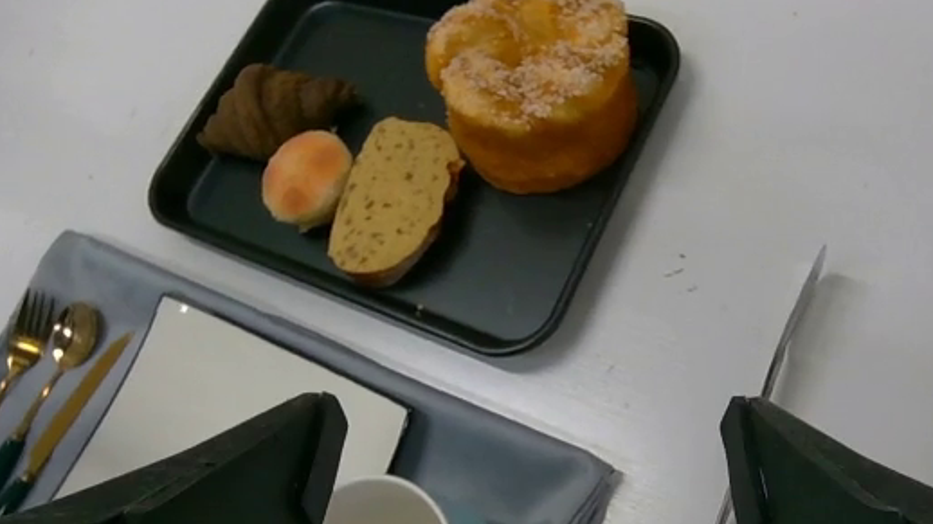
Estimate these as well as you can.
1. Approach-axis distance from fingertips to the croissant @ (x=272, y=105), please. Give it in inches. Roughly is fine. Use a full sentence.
Only counting the approach direction, the croissant @ (x=272, y=105) is forward of the fingertip plane by 13 inches.
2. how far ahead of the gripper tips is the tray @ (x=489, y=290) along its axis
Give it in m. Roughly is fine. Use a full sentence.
The approach depth from the fingertips to the tray @ (x=489, y=290) is about 0.21 metres.
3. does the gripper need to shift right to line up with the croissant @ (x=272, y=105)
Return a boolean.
false
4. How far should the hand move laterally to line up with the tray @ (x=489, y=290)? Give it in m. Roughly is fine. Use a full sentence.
Centering the tool tip on the tray @ (x=489, y=290) calls for a sideways translation of 0.04 metres left.
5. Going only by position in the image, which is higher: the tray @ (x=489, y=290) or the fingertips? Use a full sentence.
In the image, the tray @ (x=489, y=290) appears higher than the fingertips.
